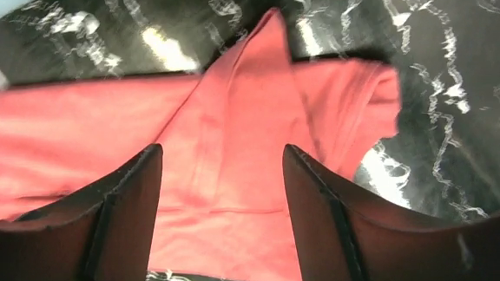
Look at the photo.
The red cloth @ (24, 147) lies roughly 22.3 centimetres from the fingertips.
